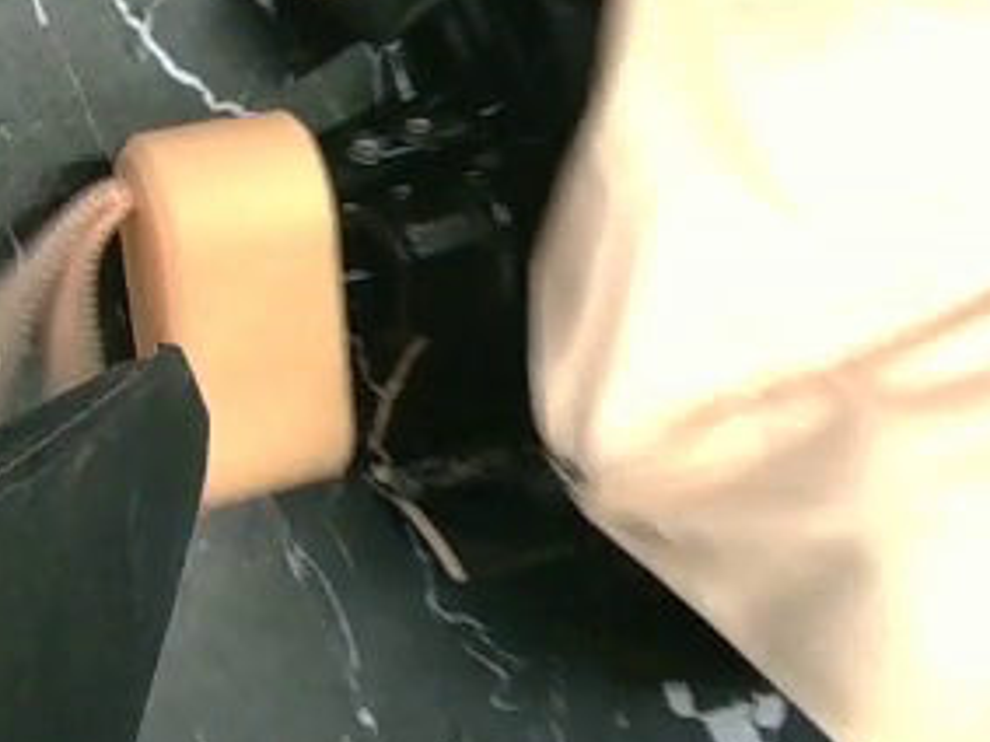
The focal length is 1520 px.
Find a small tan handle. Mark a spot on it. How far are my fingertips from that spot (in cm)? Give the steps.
Where the fingertips would meet: at (634, 398), depth ≈ 14.9 cm
Small tan handle: at (225, 236), depth ≈ 19.5 cm
Ahead = object depth - fingertip depth = 19.5 - 14.9 = 4.6 cm
Right of the fingertips ≈ -5.3 cm
Down from the fingertips ≈ -1.5 cm
Straight-line distance = √(ahead² + right² + down²) = √(4.6² + (-5.3)² + (-1.5)²) = 7.2 cm
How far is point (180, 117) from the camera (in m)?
0.226
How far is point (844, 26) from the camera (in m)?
0.213
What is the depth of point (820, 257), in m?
0.196
